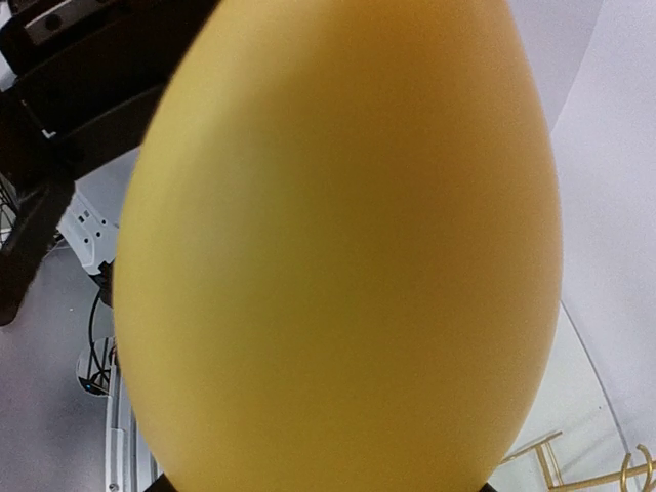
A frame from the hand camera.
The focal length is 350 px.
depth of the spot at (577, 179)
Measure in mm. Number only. 556
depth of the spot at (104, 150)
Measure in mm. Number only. 116
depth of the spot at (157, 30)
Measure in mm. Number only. 100
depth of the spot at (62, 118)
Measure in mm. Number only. 103
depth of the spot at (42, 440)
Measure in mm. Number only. 352
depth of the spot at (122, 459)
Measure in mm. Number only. 360
